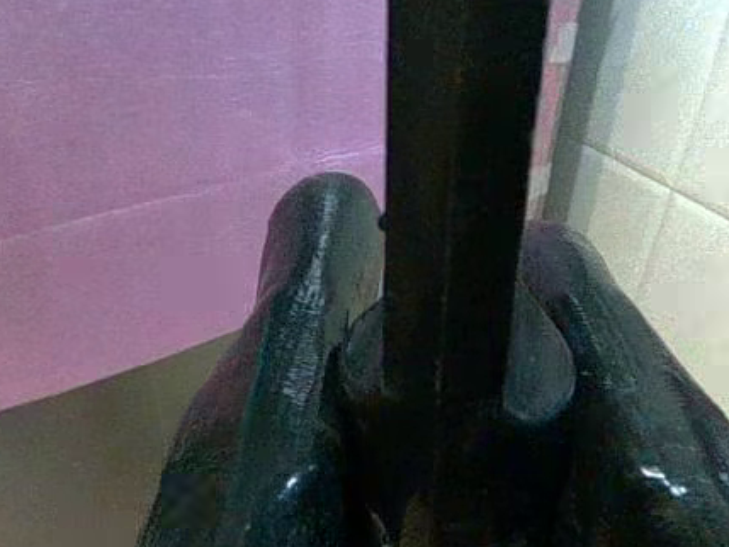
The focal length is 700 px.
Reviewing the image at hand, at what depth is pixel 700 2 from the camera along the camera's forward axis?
1.878ft

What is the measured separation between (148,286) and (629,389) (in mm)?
430

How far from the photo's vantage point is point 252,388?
0.201 ft

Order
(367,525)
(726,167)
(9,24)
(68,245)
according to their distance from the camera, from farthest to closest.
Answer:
(726,167)
(68,245)
(9,24)
(367,525)

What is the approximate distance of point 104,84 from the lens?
0.376 metres

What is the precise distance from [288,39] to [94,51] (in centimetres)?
11.3

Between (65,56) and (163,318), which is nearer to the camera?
(65,56)

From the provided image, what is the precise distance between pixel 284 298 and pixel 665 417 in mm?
37

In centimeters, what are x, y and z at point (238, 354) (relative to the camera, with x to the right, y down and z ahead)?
(-1.2, 0.8, 6.7)

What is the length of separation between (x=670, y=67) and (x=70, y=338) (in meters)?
0.547

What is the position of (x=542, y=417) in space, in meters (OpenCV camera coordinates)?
(0.016, 0.012, 0.061)

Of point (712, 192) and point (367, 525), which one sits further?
point (712, 192)

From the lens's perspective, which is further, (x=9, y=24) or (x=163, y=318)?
(x=163, y=318)

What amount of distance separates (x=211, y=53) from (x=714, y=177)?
46.1 cm

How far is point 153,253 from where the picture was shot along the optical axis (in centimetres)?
44.9

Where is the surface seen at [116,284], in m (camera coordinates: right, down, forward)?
(-0.158, 0.007, 0.447)

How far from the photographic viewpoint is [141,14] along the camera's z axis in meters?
0.366

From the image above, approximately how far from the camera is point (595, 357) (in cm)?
6.6

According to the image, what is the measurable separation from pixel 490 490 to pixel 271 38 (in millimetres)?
389

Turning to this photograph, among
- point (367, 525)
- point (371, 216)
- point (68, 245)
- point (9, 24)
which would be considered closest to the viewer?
point (367, 525)

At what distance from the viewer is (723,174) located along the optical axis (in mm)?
604

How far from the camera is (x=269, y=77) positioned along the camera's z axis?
0.424 metres

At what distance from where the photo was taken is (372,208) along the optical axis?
0.327 ft
